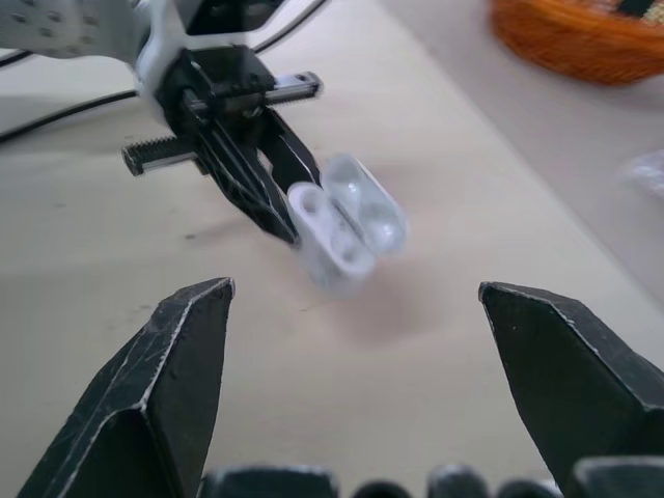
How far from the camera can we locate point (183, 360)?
0.226 feet

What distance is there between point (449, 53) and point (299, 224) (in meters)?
0.344

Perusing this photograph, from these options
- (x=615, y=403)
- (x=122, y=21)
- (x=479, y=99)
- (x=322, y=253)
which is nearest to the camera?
(x=615, y=403)

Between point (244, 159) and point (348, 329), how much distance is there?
0.338ft

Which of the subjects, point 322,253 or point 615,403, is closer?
point 615,403

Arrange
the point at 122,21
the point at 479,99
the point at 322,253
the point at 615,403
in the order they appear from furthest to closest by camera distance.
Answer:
the point at 479,99 > the point at 122,21 > the point at 322,253 > the point at 615,403

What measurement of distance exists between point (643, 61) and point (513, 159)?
161mm

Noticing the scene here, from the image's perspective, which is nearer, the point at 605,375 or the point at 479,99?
the point at 605,375

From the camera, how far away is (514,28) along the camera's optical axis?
39.6 centimetres

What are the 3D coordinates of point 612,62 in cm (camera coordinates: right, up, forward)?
(25.4, 17.2, 36.6)

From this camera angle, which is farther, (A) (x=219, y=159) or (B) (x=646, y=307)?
(B) (x=646, y=307)

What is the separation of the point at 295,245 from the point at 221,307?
9.1cm

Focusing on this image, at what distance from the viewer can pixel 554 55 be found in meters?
0.387

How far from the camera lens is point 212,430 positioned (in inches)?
3.13

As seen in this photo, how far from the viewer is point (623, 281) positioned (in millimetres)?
272

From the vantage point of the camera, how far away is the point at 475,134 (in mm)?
345

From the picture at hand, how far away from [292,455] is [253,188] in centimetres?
12.0

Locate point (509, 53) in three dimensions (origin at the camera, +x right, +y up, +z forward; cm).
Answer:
(19.4, 21.8, 44.4)

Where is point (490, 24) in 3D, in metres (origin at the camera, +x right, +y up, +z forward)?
(0.187, 0.271, 0.481)

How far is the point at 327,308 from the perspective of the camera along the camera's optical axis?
0.225 m

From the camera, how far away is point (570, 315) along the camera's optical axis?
2.81 inches

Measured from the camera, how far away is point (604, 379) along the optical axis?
0.207 ft

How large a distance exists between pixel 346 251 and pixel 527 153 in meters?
0.241
